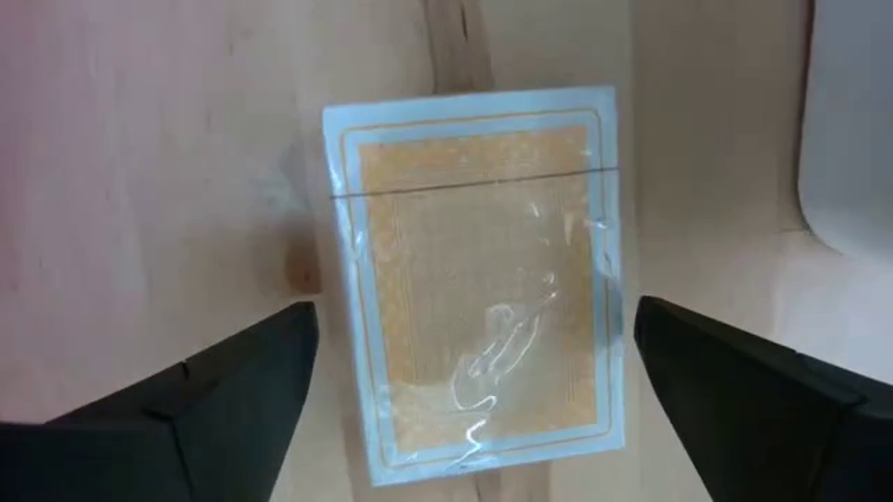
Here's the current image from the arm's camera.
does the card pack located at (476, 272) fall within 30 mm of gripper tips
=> yes
